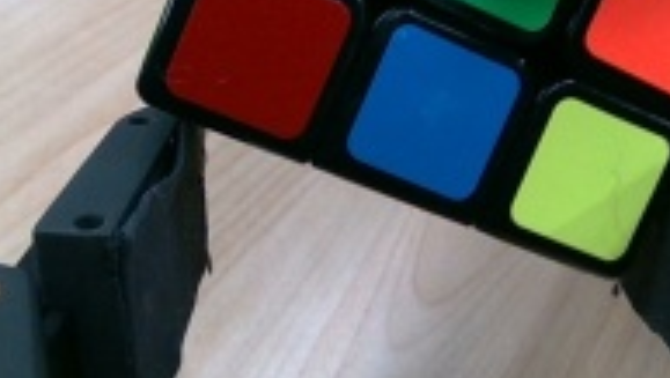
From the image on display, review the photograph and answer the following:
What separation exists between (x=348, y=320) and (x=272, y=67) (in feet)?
0.364

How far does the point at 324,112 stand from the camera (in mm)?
83

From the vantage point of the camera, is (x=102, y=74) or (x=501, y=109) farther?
(x=102, y=74)

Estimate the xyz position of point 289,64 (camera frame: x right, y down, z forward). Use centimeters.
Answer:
(-0.5, -1.4, 8.1)

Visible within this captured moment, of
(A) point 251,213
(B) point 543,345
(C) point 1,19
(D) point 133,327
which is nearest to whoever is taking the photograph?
(D) point 133,327

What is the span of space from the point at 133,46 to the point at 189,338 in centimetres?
12.3

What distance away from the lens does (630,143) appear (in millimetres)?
85

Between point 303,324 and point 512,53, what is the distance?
11.4cm

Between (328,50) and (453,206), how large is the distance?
0.89 inches

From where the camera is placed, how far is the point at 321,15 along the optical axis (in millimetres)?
79

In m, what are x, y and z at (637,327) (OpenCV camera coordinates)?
(0.072, 0.033, 0.181)

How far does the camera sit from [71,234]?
0.072 meters

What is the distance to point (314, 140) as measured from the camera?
8.3 centimetres

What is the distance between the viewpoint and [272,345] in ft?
0.582

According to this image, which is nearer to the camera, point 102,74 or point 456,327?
point 456,327

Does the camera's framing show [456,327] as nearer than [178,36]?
No

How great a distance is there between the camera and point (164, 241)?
86mm

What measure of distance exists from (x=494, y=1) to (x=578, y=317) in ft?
0.403

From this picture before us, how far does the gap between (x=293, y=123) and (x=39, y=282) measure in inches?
1.20

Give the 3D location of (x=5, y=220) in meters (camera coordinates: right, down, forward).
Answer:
(-0.089, 0.008, 0.203)

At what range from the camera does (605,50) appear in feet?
0.267

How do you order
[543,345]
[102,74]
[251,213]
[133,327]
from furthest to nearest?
[102,74] → [251,213] → [543,345] → [133,327]

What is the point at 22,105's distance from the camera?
23.6 cm
